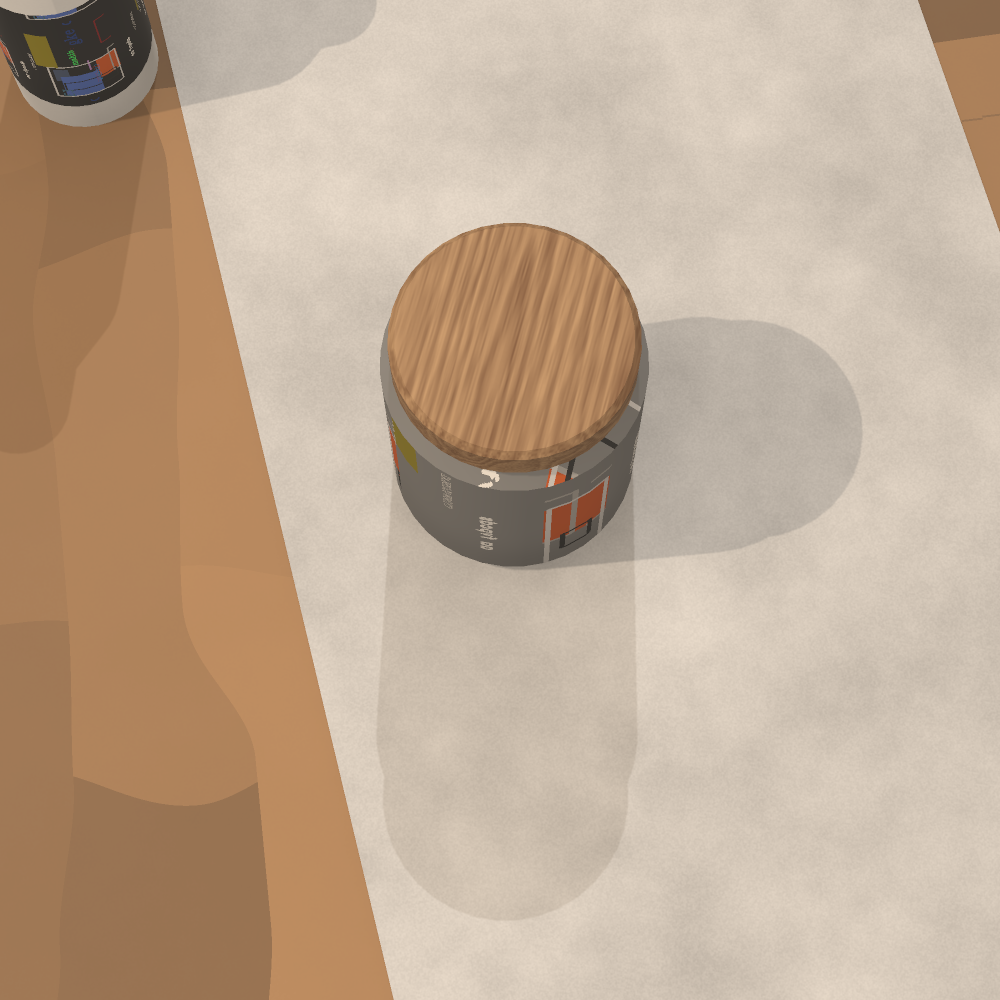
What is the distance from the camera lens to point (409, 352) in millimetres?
621

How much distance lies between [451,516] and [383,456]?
0.197 feet

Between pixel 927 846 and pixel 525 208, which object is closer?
pixel 927 846

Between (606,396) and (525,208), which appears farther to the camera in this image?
(525,208)

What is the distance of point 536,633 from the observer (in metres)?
0.705

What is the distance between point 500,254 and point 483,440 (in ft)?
0.182

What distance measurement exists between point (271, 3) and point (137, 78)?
0.057 meters

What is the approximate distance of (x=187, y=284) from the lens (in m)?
0.742

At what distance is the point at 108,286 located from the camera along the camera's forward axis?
74.1cm

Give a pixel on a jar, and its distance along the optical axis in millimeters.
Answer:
[514,392], 618 millimeters

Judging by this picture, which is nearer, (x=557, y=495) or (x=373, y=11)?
(x=557, y=495)

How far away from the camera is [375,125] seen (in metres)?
0.758

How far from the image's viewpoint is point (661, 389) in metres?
0.730

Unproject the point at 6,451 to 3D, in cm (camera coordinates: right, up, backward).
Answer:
(-16.0, 1.6, -72.4)

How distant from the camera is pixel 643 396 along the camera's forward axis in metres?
0.638

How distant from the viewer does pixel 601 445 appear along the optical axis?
63.1 centimetres

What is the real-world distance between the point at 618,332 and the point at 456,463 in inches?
2.30

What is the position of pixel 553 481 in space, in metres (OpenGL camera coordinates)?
(0.015, 0.005, -0.630)
